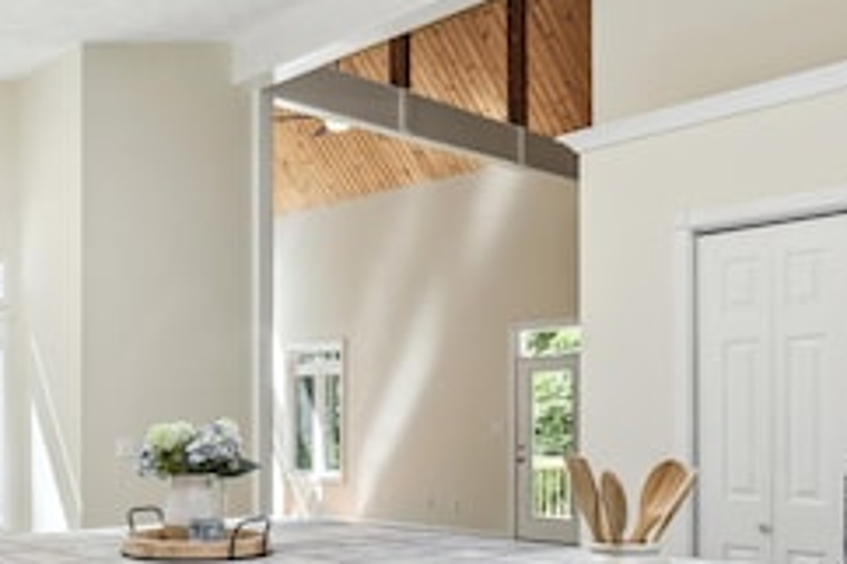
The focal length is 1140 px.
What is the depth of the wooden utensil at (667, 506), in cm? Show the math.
Edge pixels: (689, 465), (645, 543)
Real size ≈ 12.2 cm
Apparent size = √((689 - 645)² + (543 - 465)²) = 90 px
Distance from the camera = focal length · real size / apparent size = 1140 · 12.2 / 90 = 154.5 cm
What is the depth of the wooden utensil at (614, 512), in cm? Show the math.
Edge pixels: (610, 469), (619, 545)
Real size ≈ 10.7 cm
Apparent size = √((619 - 610)² + (545 - 469)²) = 77 px
Distance from the camera = focal length · real size / apparent size = 1140 · 10.7 / 77 = 158.4 cm
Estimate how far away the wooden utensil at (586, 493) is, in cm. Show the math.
Edge pixels: (578, 453), (598, 544)
Real size ≈ 13.0 cm
Apparent size = √((598 - 578)² + (544 - 453)²) = 93 px
Distance from the camera = focal length · real size / apparent size = 1140 · 13.0 / 93 = 159.4 cm
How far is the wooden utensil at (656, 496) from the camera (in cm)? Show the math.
Edge pixels: (679, 459), (636, 545)
Real size ≈ 13.2 cm
Apparent size = √((679 - 636)² + (545 - 459)²) = 96 px
Distance from the camera = focal length · real size / apparent size = 1140 · 13.2 / 96 = 156.8 cm
